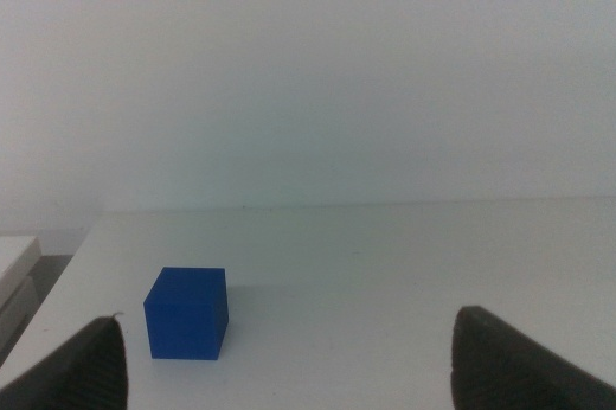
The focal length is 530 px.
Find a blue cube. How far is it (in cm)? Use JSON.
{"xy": [186, 311], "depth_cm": 38.4}
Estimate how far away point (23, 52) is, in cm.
56.6
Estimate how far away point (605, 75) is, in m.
0.576
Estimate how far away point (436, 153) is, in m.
0.616
